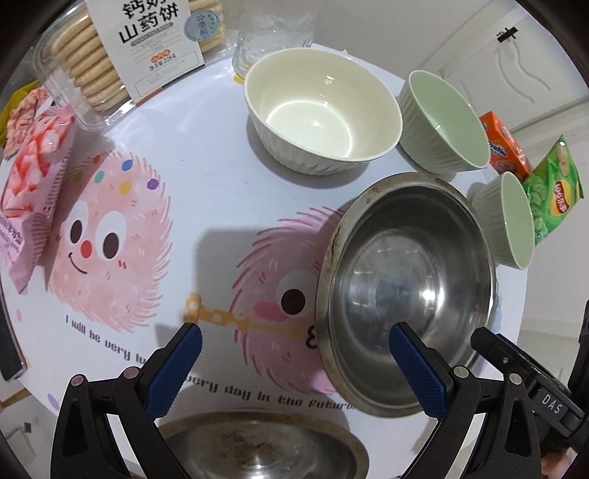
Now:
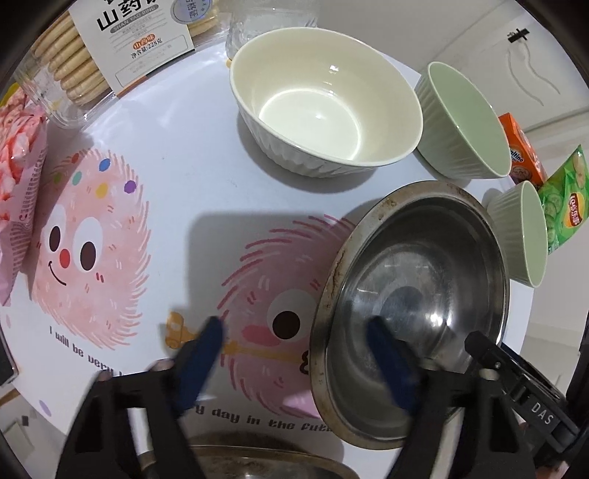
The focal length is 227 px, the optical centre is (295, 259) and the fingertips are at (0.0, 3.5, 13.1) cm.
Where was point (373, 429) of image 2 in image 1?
[384, 399]
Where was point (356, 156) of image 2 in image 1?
[350, 154]
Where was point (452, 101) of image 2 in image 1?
[431, 104]
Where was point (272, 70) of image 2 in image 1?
[277, 85]
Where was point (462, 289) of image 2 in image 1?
[451, 272]
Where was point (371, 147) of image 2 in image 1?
[361, 146]
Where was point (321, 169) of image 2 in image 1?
[318, 167]
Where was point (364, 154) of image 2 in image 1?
[356, 152]
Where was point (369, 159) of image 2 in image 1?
[359, 156]
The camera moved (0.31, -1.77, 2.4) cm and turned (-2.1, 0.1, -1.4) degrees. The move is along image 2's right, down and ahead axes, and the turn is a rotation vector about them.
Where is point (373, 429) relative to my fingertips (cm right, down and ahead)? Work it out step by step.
Same point in image 1: (384, 399)
Lens distortion: too large to triangulate
Depth ≈ 11.2 cm
Right of the camera ≈ 5.1 cm
Down from the camera ≈ 11.2 cm
Offset = (right, down, depth) - fingertips = (5.1, 11.2, 11.2) - (0.0, 3.5, 13.1) = (5.1, 7.7, -1.9) cm
Would closing now pinch that exact spot? no
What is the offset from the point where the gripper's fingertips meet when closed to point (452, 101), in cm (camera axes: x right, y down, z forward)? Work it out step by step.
Same point in image 1: (431, 104)
Lens distortion: too large to triangulate
Depth ≈ 15.3 cm
Right of the camera ≈ 16.6 cm
Down from the camera ≈ -16.7 cm
Offset = (right, down, depth) - fingertips = (16.6, -16.7, 15.3) - (0.0, 3.5, 13.1) = (16.6, -20.2, 2.2) cm
Would closing now pinch that exact spot? no
